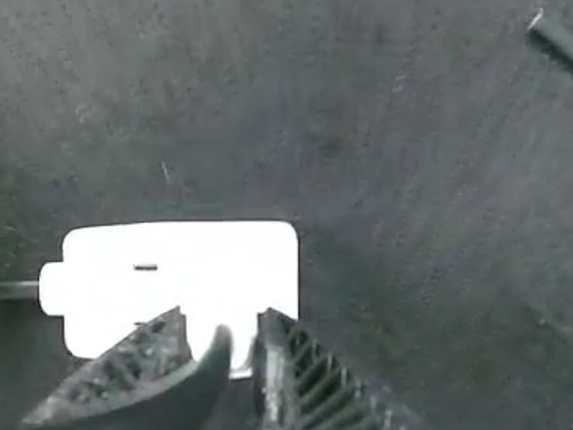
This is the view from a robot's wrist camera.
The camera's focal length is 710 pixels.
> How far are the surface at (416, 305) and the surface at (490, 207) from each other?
0.028 m
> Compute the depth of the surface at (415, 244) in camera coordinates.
0.165 m
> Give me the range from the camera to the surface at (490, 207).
0.164 m
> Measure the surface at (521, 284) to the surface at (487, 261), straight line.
0.009 m
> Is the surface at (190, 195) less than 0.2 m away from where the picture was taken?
yes
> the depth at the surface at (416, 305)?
0.165 m
